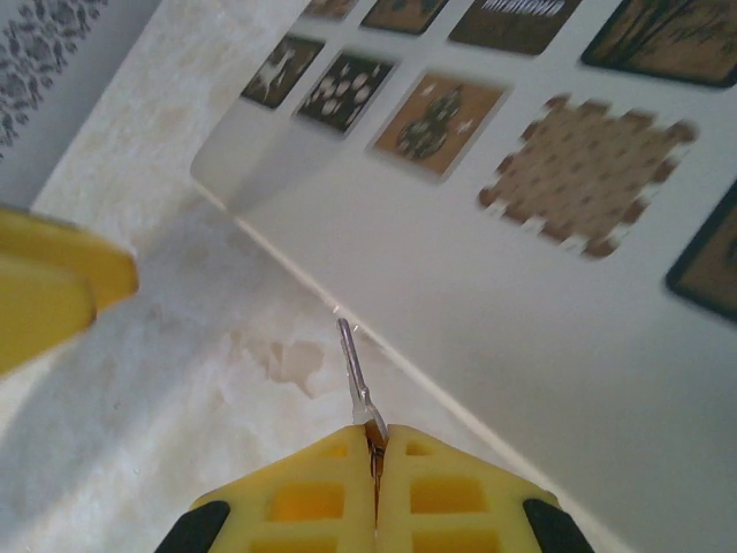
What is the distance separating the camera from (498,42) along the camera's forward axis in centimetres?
14.5

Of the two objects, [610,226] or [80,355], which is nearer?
[610,226]

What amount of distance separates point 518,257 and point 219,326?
0.740ft

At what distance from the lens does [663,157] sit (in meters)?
0.105

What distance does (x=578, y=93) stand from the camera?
0.402 feet

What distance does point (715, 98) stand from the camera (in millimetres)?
104

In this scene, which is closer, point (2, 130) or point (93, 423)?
point (93, 423)

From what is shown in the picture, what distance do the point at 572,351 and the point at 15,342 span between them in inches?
5.36

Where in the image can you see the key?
(355, 369)

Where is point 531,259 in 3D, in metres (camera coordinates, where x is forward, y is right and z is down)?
(0.111, 0.040, -0.005)

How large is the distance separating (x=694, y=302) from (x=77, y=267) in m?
0.185

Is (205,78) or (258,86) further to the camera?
(205,78)

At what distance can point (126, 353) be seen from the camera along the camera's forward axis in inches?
13.09

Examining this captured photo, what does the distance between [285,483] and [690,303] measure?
8.5 cm

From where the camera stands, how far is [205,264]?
326 mm

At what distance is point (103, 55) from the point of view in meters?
0.648

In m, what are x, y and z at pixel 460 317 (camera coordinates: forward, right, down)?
(0.115, 0.023, 0.009)

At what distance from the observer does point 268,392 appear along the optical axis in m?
0.249
